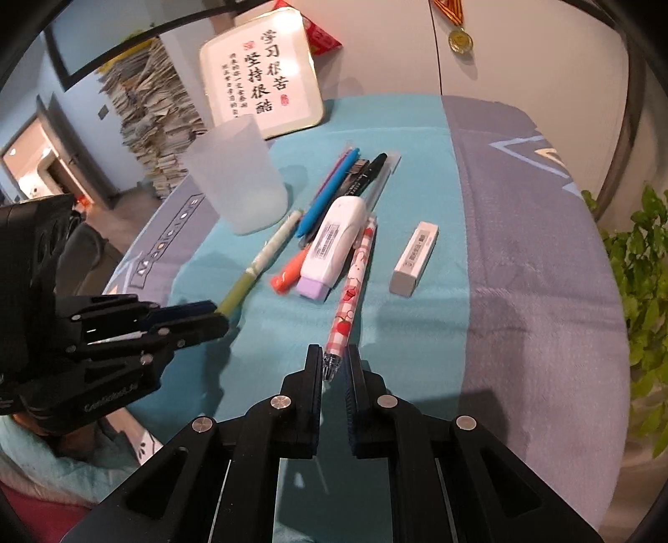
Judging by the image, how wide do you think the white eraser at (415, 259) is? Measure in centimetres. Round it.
I'd say 2 centimetres.
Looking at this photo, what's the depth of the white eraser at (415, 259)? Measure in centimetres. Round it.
It's 16 centimetres away.
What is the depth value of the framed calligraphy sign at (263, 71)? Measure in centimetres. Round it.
Its depth is about 30 centimetres.
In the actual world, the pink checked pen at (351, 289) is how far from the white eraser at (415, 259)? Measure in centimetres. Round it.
Estimated: 5 centimetres.
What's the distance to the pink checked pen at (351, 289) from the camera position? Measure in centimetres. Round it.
That's 15 centimetres.
